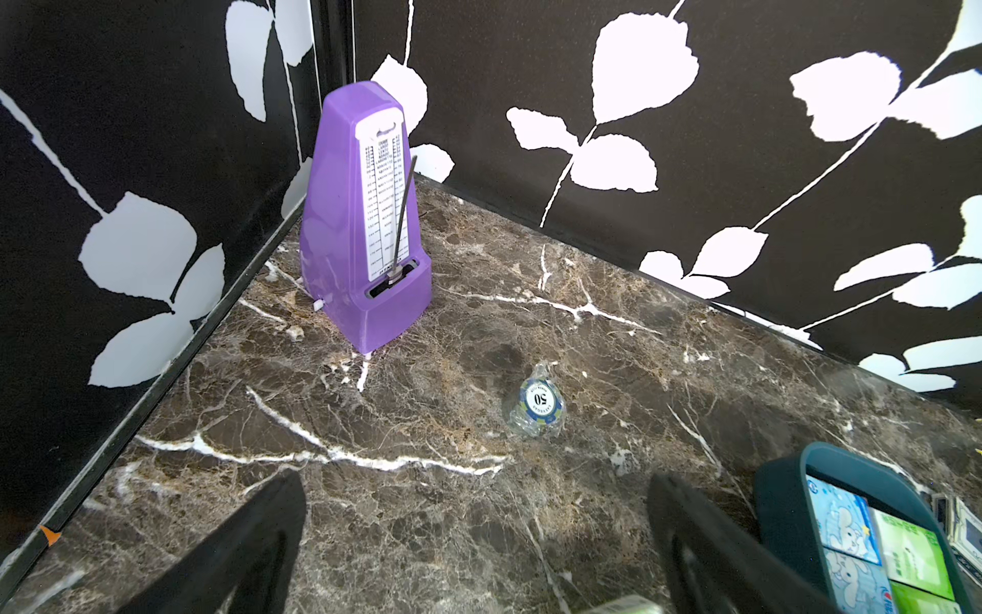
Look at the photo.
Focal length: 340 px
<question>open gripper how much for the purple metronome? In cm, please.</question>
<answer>9.2</answer>
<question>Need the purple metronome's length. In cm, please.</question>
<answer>19.9</answer>
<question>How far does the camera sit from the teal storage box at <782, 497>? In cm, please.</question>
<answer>32.7</answer>
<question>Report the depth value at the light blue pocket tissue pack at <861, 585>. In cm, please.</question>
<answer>28.8</answer>
